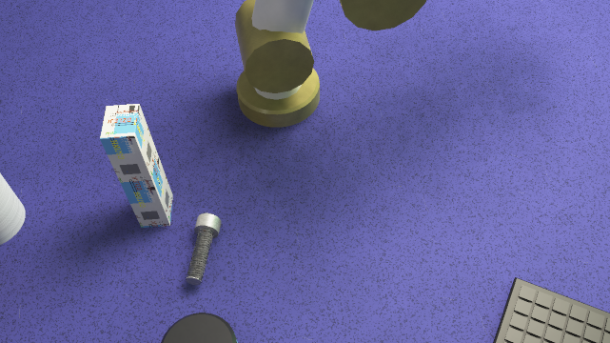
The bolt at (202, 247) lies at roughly 75.2 cm from the camera.
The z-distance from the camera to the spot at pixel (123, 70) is 99.0 cm.
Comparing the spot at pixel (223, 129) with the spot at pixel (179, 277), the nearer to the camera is the spot at pixel (179, 277).
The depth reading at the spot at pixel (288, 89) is 85.4 cm.
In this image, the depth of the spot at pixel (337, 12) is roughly 105.7 cm.
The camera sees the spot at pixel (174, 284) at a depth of 75.0 cm.
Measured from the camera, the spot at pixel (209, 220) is 76.9 cm away.
